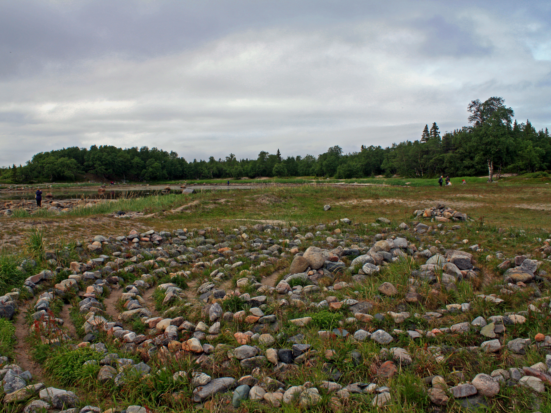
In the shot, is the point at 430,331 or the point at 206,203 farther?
the point at 206,203

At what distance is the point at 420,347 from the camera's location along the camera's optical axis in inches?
162

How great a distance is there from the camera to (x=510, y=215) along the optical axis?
656 inches

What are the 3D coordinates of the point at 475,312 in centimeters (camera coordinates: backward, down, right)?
(-515, 173, 326)

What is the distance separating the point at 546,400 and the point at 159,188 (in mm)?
73223

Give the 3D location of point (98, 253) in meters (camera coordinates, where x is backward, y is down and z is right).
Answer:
(-8.98, 1.39, -5.25)

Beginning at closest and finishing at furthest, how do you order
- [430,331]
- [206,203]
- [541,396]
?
1. [541,396]
2. [430,331]
3. [206,203]

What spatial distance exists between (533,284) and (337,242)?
5536 mm

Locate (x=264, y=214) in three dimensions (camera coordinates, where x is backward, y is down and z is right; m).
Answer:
(-19.22, 0.51, -0.72)

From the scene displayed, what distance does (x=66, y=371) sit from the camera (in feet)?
12.6

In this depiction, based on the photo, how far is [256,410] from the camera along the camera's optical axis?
3.27m

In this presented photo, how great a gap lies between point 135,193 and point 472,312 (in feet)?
170

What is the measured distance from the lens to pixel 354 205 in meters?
22.8

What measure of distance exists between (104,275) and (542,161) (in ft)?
327

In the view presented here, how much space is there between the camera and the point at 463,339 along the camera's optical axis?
4.39 m

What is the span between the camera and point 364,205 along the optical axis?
22905 millimetres

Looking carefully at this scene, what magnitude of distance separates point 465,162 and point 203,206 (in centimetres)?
6951

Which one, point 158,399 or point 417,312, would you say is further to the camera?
point 417,312

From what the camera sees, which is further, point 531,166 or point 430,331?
point 531,166

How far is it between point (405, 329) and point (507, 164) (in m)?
77.5

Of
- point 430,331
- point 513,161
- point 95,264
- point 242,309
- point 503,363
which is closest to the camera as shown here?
point 503,363

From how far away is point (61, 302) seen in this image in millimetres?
5905

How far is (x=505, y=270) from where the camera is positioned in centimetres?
738
